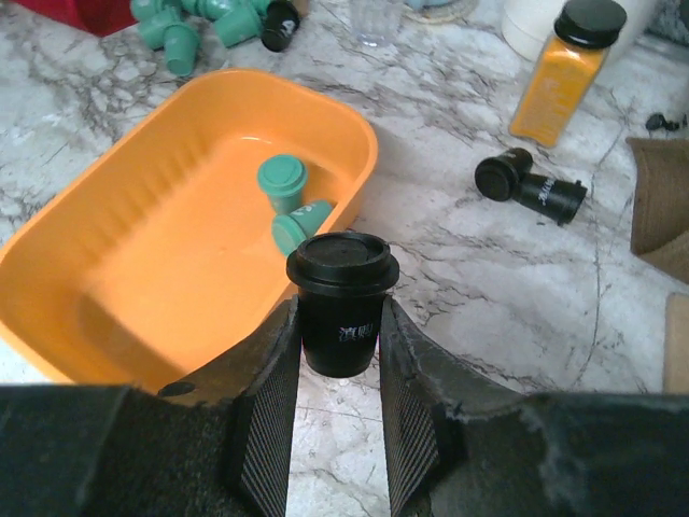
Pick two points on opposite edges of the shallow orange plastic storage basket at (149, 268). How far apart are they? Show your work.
Real size ≈ 24.2 cm
Opposite edges: (38, 367), (336, 102)
Size in the image = √((336 - 38)² + (367 - 102)²) = 399 px
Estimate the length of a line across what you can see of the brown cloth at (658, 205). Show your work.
Real size ≈ 9.6 cm
Opposite edges: (658, 140), (658, 267)
Size in the image = 267 - 140 = 127 px
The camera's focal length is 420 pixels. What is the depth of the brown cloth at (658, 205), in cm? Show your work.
Distance from the camera = focal length · real size / size in the image = 420 · 9.6 / 127 = 31.7 cm
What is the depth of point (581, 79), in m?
0.301
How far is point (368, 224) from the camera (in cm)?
33.2
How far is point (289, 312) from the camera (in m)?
0.126
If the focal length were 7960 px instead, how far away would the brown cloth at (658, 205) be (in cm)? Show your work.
Distance from the camera = focal length · real size / size in the image = 7960 · 9.6 / 127 = 601.7 cm
